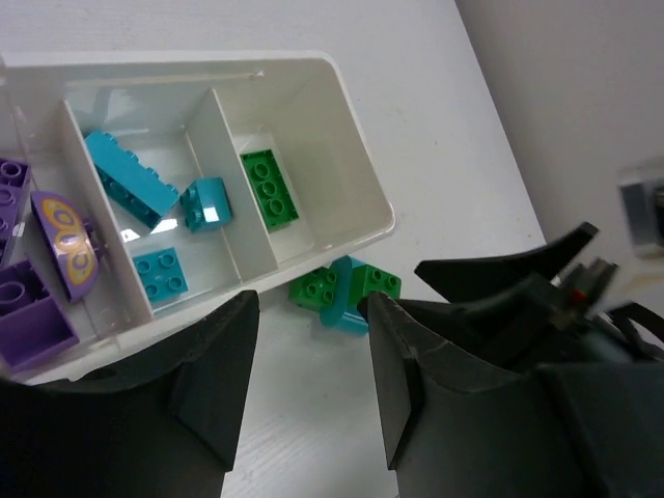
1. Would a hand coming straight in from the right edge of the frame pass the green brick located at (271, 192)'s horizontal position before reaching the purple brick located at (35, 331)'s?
yes
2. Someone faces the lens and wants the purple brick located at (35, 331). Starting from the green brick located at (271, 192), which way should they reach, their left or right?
right
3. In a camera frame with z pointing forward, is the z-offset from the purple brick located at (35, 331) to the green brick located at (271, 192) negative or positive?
positive
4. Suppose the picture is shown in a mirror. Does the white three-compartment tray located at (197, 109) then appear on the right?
yes
